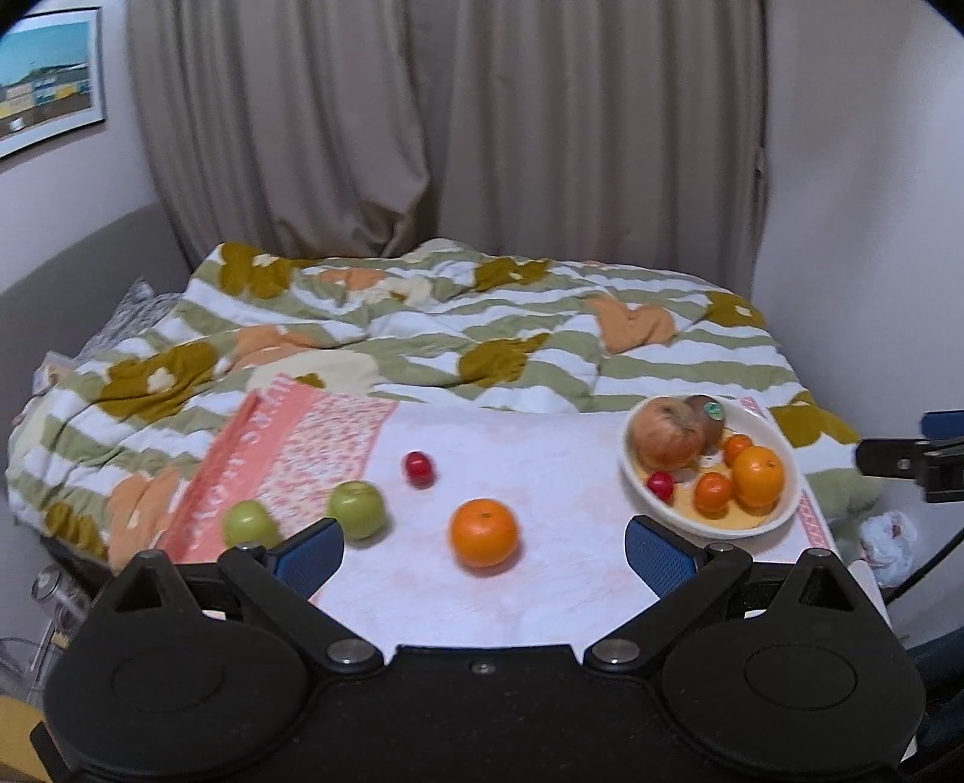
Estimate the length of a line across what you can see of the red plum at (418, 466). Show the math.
Real size ~ 3.7 cm
Edge pixels: (415, 451), (423, 489)
Apparent size = sqrt((423 - 415)**2 + (489 - 451)**2) = 39 px
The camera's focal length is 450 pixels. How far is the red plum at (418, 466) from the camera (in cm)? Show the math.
Distance from the camera = focal length * real size / apparent size = 450 * 3.7 / 39 = 42.7 cm
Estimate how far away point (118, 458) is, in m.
0.72
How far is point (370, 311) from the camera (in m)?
1.05
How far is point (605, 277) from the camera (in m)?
1.25
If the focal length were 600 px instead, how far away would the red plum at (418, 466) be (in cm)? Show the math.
Distance from the camera = focal length * real size / apparent size = 600 * 3.7 / 39 = 56.9 cm
